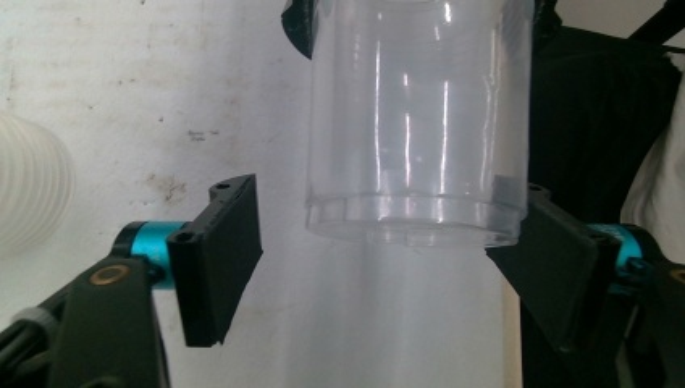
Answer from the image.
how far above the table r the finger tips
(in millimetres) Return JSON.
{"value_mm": 70}
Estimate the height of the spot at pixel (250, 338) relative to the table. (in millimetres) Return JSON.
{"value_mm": 0}
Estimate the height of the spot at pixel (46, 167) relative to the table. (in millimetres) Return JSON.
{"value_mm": 15}
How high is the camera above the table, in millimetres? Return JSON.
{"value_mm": 183}
